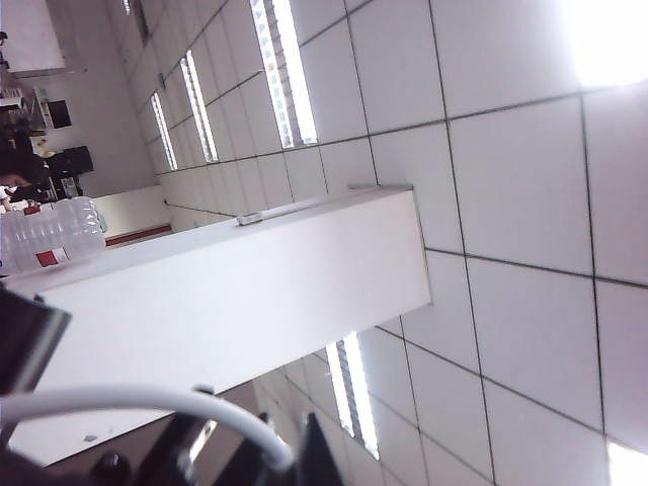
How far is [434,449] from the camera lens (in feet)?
8.198

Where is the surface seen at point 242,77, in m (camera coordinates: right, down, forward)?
(-0.628, -1.179, 3.321)

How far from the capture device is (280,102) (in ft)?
9.673

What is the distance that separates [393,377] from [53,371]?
5.825 ft

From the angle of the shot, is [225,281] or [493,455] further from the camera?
[493,455]

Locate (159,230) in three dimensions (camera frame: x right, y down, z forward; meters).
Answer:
(-2.184, -0.142, 5.916)

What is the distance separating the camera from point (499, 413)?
6.579 feet

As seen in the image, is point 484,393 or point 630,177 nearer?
point 630,177

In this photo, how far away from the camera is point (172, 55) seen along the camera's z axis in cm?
452.4

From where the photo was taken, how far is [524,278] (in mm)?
1693

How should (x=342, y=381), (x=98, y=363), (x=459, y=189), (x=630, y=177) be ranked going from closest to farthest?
(x=630, y=177) → (x=98, y=363) → (x=459, y=189) → (x=342, y=381)

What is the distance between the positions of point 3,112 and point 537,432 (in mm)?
5972

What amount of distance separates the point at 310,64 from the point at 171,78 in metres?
2.657

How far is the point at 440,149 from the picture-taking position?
1875 mm

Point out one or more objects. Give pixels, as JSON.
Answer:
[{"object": "Type-C charging cable", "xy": [132, 397]}]

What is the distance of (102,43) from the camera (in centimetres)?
552.6

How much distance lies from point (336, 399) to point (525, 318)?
6.584ft

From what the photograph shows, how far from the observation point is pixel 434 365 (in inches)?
90.67
